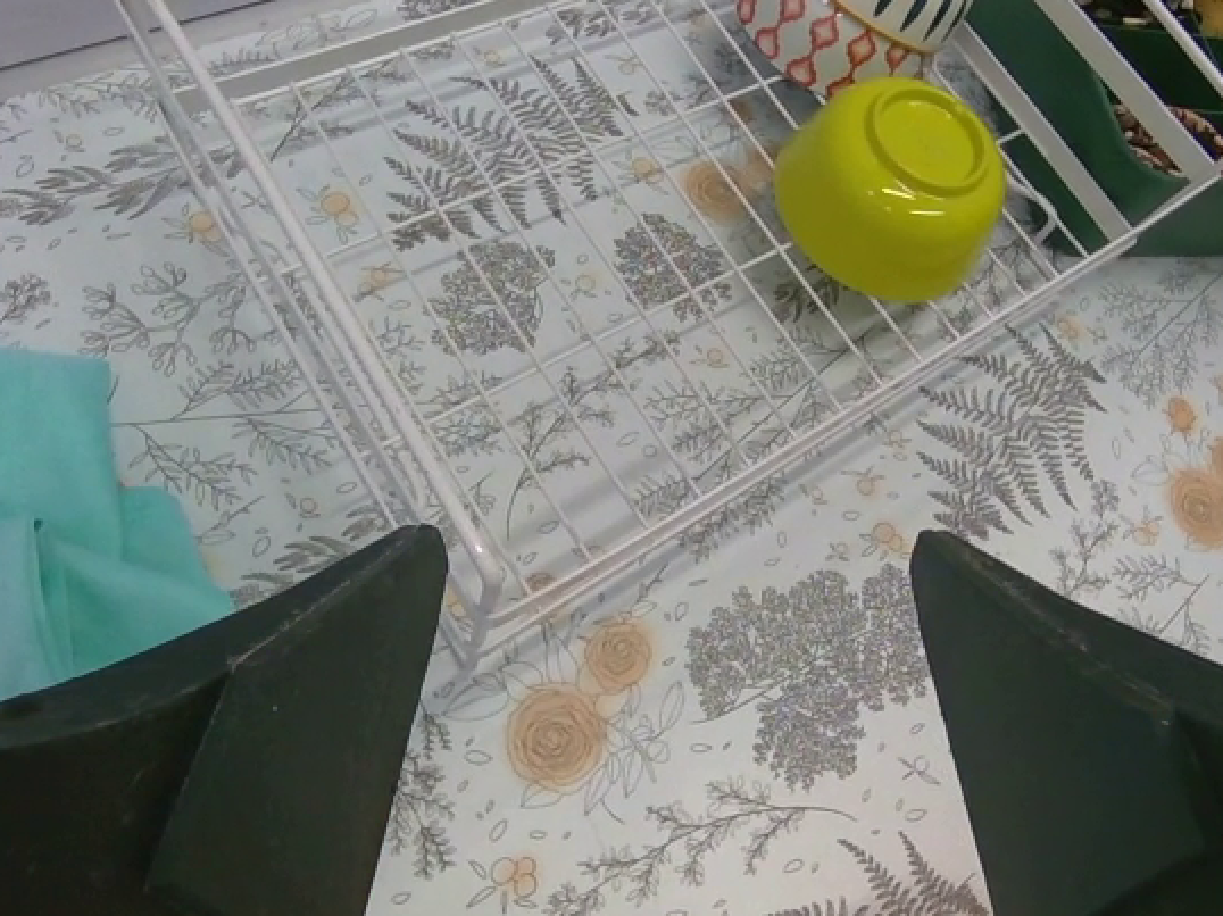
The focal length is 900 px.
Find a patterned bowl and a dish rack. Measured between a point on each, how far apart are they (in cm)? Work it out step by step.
Patterned bowl: pixel (821, 46), depth: about 44.2 cm
Dish rack: pixel (569, 346), depth: about 42.0 cm
Offset in the image plane: about 19.5 cm
Depth offset = 44.2 - 42.0 = 2.2 cm
Straight-line distance = sqrt(offset in the image plane^2 + depth offset^2) = sqrt(19.5^2 + 2.2^2) = 19.6 cm
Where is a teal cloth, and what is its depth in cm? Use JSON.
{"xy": [89, 562], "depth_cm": 28.9}
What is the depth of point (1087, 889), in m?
0.09
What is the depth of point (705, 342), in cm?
44.1
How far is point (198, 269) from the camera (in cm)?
38.7
